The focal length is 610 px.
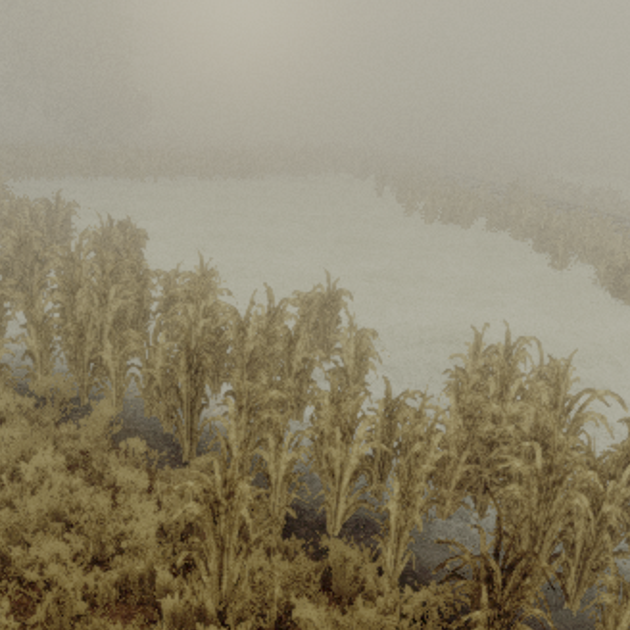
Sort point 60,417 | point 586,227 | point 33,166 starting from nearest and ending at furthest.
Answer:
point 60,417 < point 586,227 < point 33,166

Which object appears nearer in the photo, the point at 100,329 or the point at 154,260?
the point at 100,329

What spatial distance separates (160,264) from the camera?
18587mm

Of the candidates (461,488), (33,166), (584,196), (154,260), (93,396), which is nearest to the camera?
(461,488)

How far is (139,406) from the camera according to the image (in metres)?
9.43

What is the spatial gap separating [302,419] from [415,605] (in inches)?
162

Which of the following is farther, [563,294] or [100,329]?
[563,294]

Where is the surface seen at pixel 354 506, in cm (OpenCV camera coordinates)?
(40, 209, 674)

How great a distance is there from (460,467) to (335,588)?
6.75 feet

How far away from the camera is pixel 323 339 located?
11.6 meters

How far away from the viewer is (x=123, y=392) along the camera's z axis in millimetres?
9120

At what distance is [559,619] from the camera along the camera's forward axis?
6137mm

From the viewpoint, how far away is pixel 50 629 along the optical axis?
506 cm

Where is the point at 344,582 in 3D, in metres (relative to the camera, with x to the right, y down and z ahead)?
(0.26, 2.57, 5.91)

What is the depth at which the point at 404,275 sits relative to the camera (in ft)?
65.3

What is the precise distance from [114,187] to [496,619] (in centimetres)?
3239

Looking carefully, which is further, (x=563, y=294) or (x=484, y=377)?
(x=563, y=294)

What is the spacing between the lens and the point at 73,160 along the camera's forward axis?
33.9 meters

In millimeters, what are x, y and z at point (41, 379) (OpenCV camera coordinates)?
(-3981, 934, 8597)

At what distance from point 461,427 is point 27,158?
1277 inches

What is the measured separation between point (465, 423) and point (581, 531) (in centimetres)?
168
